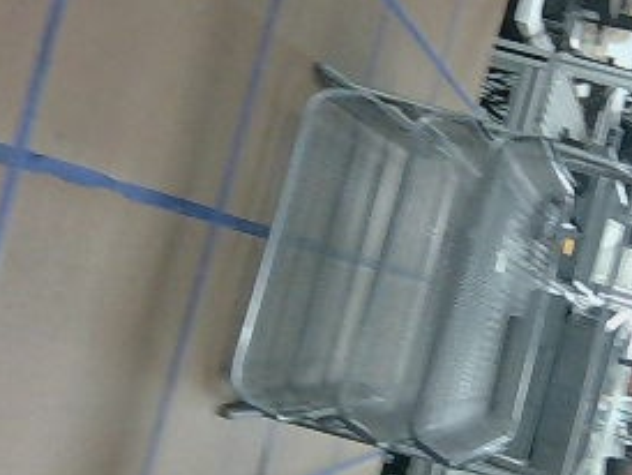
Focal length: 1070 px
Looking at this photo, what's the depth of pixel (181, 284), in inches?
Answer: I'd say 29.7 inches.
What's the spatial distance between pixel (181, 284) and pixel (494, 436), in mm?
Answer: Roughly 351 millimetres in a straight line.
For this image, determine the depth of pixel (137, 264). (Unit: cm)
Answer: That's 68.6 centimetres.
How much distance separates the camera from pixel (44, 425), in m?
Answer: I'd estimate 0.637 metres.
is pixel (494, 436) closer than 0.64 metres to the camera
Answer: no
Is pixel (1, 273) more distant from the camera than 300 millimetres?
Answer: yes
